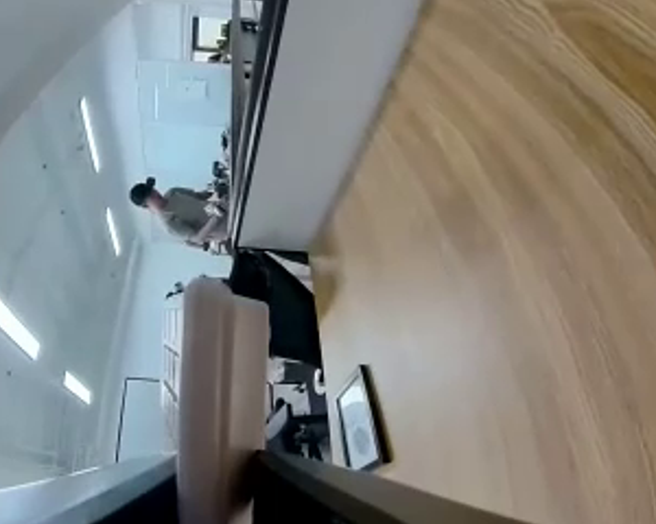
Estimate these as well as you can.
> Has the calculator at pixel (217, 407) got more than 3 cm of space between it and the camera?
yep
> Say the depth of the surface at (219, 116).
approx. 534.4 cm
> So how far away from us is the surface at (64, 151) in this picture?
approx. 416.5 cm
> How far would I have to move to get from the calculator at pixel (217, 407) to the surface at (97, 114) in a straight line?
approx. 633.6 cm
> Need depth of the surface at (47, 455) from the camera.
approx. 322.0 cm
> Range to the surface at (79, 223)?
approx. 472.4 cm
